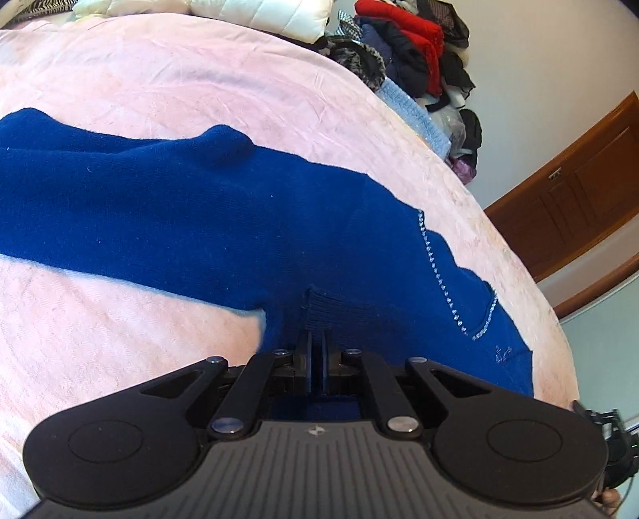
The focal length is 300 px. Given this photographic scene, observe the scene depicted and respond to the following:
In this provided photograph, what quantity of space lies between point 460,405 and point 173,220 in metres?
0.151

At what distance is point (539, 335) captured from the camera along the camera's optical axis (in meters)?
0.511

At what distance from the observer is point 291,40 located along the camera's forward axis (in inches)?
16.95

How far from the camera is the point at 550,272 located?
6.901 feet

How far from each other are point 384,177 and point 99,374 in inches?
13.50

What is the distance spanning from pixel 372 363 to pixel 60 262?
0.145 m

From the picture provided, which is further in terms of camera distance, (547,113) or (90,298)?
(547,113)

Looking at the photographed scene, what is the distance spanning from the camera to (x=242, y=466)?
0.149 ft

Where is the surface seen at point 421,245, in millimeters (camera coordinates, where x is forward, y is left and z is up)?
(309, -115, 22)

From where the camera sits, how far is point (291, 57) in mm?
382

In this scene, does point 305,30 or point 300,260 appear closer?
point 300,260

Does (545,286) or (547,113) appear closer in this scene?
(547,113)

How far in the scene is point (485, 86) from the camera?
1.613m

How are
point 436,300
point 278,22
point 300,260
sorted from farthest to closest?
point 278,22 → point 436,300 → point 300,260

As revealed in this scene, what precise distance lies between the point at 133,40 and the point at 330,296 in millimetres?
348

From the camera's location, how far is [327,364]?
10.5 centimetres

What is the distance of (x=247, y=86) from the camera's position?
0.897 feet

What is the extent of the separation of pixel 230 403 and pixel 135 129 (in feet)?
0.633

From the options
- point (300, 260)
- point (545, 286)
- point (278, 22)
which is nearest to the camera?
point (300, 260)

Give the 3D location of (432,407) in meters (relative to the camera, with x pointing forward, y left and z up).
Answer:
(0.069, -0.031, -0.038)

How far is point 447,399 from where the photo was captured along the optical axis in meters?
0.066

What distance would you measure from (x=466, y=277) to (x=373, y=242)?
6.48 inches

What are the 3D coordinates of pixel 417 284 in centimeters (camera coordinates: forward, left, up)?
(26.9, -9.6, -1.7)
